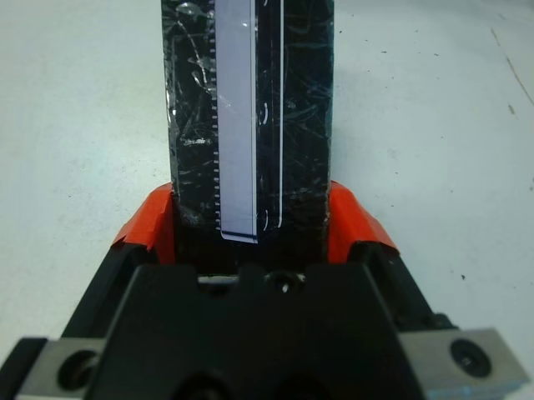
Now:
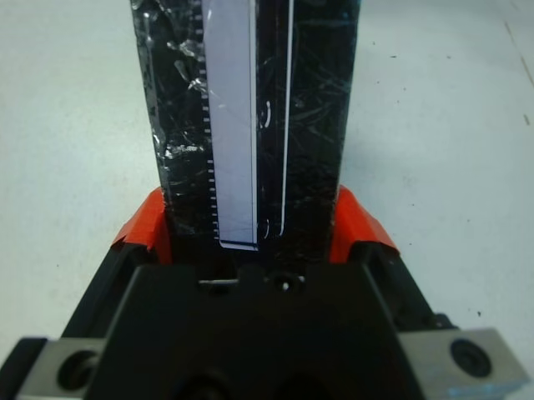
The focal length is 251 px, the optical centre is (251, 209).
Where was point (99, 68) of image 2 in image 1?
[132, 56]
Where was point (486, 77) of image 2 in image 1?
[470, 72]
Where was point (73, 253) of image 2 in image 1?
[91, 190]
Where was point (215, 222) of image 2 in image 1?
moved
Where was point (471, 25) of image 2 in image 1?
[460, 29]
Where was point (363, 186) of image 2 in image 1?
[343, 155]
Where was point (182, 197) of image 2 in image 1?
moved
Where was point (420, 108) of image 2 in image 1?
[403, 95]
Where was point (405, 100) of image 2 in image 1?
[390, 88]
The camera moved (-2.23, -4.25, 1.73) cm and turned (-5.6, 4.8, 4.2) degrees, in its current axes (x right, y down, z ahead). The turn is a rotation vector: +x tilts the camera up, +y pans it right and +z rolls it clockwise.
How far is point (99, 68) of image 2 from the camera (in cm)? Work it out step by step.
Same point in image 1: (132, 56)
Lens distortion: small
Without the rotation = (132, 56) rotated by (5.6, -4.8, -4.2) degrees = (82, 23)
Parallax in y = 23 - 68 = -45 px
Pixels from centre = 23 - 209 = -186 px
Depth = (focal length * move down - pixels from centre * move ahead) / parallax = (251 * (-4.25) - (-186) * 1.73) / (-45) = (-1066.75 - (-321.78)) / (-45) = -744.97 / (-45) = 16.6 cm
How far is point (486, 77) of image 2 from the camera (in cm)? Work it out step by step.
Same point in image 1: (470, 72)
Lens distortion: too large to triangulate
Depth ≈ 17.3 cm
